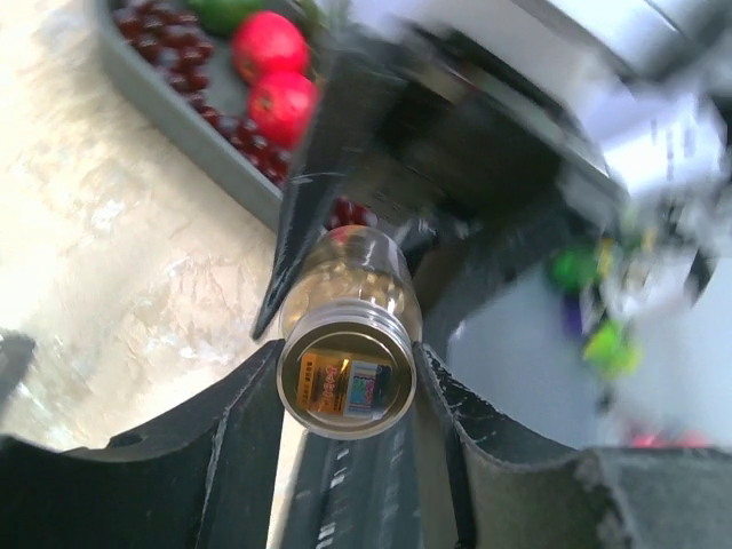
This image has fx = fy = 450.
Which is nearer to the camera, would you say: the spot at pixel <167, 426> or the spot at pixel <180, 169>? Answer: spot at pixel <167, 426>
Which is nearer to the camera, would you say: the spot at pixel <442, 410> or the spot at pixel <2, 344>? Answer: spot at pixel <442, 410>
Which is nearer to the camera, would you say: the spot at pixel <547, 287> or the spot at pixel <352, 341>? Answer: spot at pixel <352, 341>
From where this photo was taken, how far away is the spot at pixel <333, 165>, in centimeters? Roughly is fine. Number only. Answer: 15
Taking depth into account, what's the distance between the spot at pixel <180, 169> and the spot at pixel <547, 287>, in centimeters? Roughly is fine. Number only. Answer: 66
